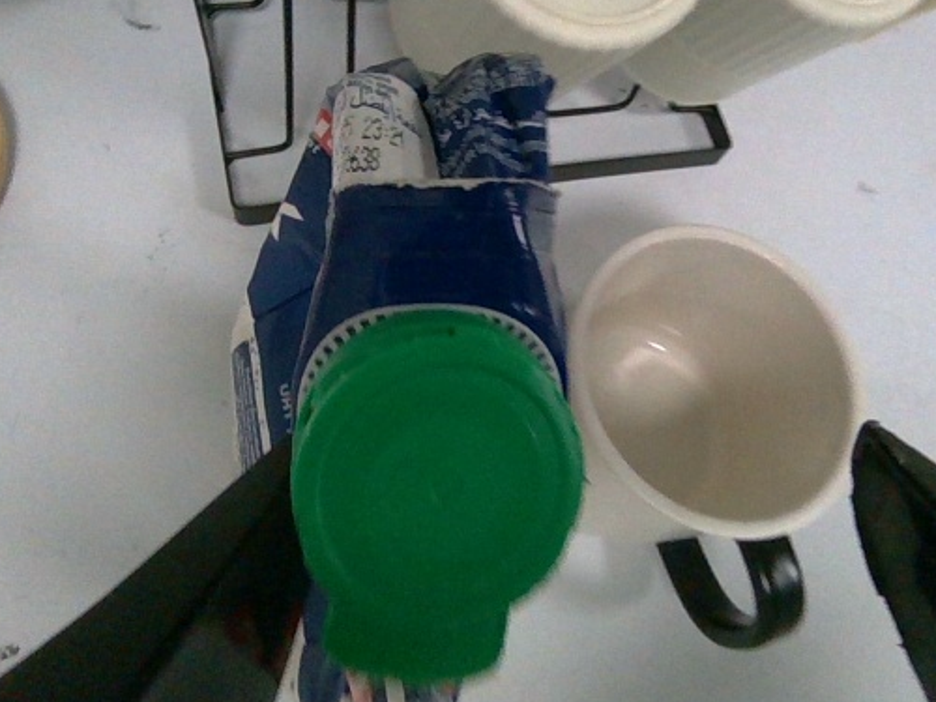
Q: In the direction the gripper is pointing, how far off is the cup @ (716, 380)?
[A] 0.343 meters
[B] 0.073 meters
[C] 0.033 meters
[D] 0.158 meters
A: [D] 0.158 meters
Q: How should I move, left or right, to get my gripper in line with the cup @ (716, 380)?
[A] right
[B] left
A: [A] right
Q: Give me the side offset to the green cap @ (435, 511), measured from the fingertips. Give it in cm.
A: 1.6 centimeters to the left
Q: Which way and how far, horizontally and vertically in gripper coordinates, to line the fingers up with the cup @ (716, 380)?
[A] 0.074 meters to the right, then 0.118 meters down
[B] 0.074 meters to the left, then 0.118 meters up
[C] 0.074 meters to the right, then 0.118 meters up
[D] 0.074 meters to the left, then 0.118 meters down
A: [A] 0.074 meters to the right, then 0.118 meters down
